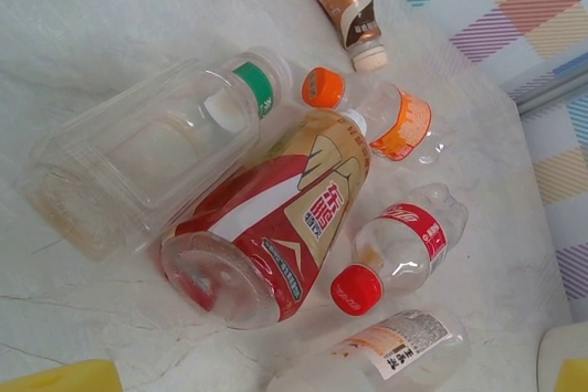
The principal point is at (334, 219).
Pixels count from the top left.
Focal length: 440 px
> how far away is the white label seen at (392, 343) from the gripper's fingertips in x, y and z? use centimetres and camera axes x right, y down, z forward, measuring from the fingertips.
3.5, 4.1, 17.0
> Could you estimate the x, y, z coordinates of the bottle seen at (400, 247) relative to the camera? I'd like them in centimetres, and the axes are x right, y down, z forward.
4.6, 2.0, 29.9
